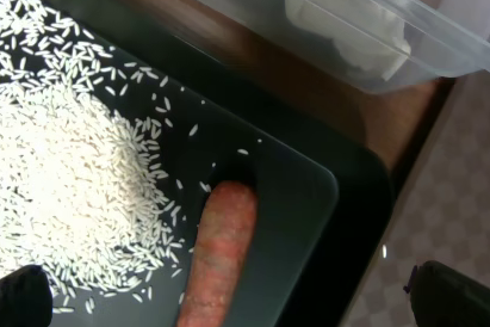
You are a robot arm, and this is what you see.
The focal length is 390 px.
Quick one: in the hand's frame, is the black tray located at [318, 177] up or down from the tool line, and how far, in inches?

down by 1.6

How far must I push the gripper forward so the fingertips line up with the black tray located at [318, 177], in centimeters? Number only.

12.3

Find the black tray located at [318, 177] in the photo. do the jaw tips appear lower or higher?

lower

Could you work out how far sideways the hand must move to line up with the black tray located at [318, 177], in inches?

right by 2.1

